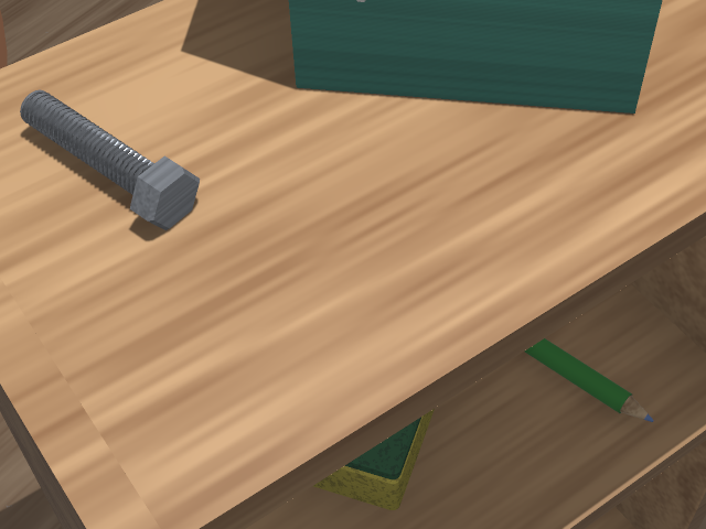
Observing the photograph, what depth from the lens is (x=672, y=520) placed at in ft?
1.767

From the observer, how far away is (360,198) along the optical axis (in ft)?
0.930

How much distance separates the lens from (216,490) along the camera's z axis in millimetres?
233

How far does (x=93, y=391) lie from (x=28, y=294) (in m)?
0.034

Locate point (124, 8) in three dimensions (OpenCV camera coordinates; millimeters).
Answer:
(-179, -201, 871)

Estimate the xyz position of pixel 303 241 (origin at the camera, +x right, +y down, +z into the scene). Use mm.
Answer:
(-12, -6, 275)

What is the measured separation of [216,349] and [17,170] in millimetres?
81

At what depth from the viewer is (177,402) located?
24.7cm

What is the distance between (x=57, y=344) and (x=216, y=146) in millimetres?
71

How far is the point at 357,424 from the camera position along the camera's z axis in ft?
0.795

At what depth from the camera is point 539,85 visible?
0.296 metres

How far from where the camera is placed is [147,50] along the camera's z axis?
0.321 meters

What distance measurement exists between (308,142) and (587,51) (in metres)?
0.077

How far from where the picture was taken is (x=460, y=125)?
0.299 metres

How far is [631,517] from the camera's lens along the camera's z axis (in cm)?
57.5

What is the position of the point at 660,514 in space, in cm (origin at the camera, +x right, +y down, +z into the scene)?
(15.3, 12.5, 54.6)
